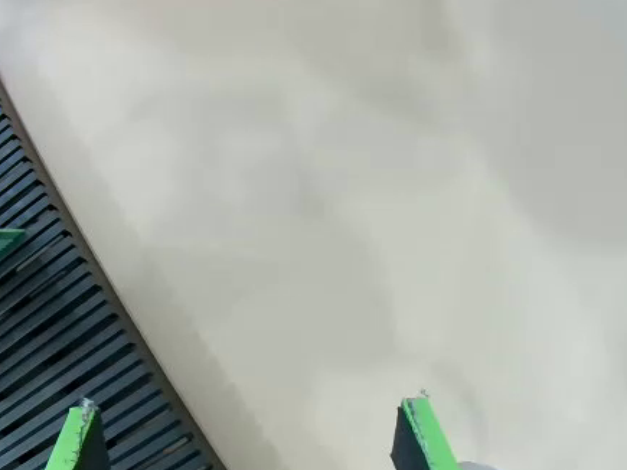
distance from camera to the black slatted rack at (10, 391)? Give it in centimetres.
21.3 centimetres

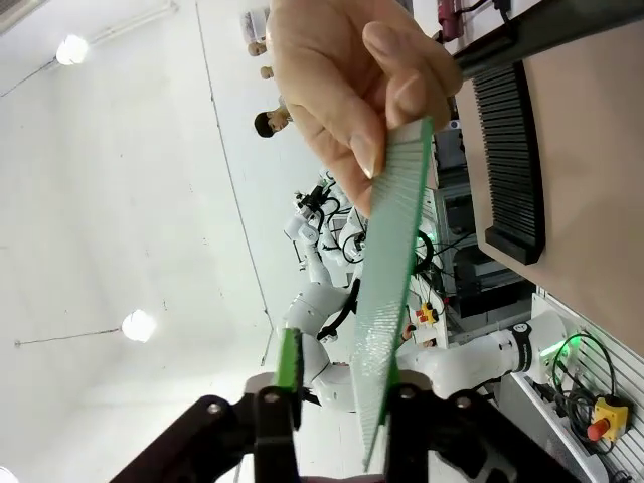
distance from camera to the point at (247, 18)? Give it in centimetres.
404.5 centimetres

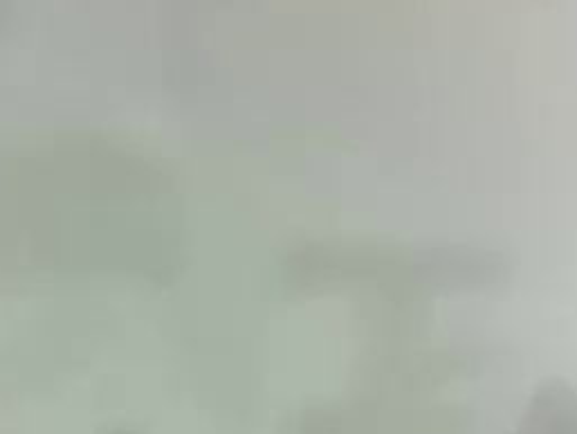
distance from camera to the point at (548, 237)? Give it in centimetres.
30.6 centimetres

